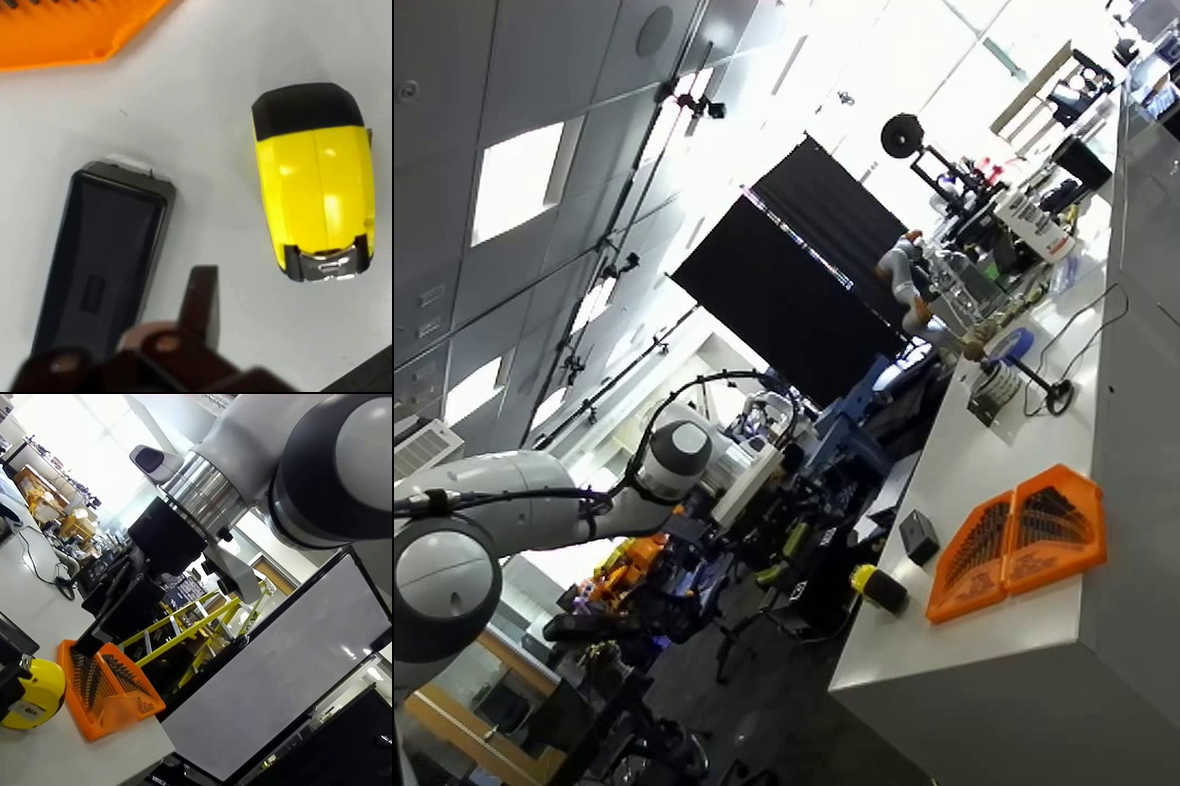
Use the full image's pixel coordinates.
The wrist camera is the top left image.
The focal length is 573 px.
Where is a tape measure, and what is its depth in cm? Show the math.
Location: (316, 183)
Edges: (308, 83), (323, 280)
Span in pixels = √((323 − 308)² + (280 − 83)²) = 198 px
True span ≈ 8.5 cm
Depth = focal length × true span ÷ span in pixels = 573 × 8.5 ÷ 198 = 24.6 cm
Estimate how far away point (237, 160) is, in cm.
30.1
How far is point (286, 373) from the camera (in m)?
0.335
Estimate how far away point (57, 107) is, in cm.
29.4
